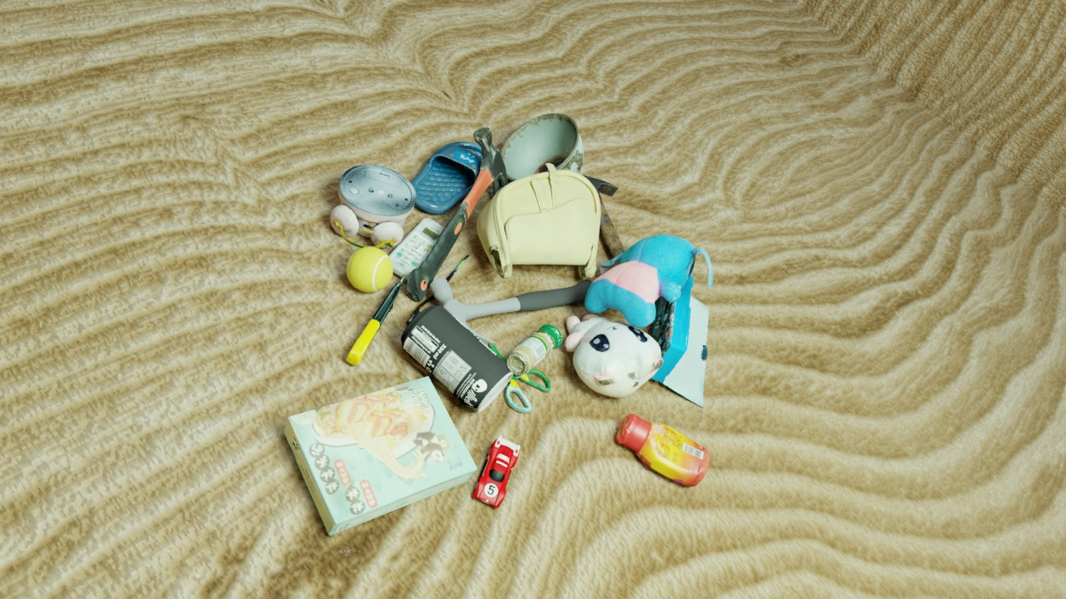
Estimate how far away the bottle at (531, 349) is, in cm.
112.5
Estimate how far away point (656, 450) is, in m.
1.082
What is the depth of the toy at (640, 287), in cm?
120.2
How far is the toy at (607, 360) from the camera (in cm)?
116.6
